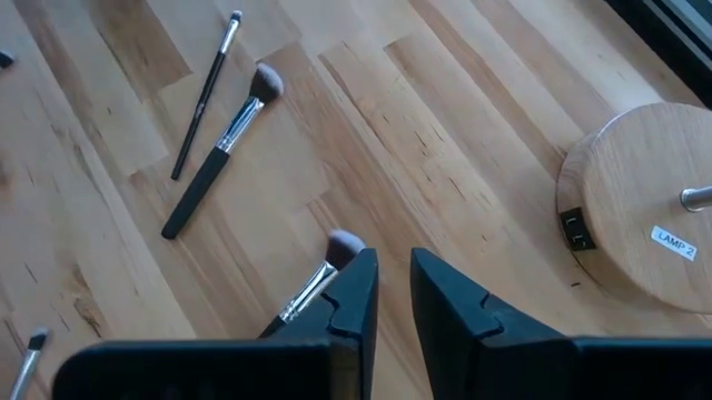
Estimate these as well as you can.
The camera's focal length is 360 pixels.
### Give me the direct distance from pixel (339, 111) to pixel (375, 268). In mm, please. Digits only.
199

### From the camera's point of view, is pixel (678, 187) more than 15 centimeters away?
yep

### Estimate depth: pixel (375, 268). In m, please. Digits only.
0.09

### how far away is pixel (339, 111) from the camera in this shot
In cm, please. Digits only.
27

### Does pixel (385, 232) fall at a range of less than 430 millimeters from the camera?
yep

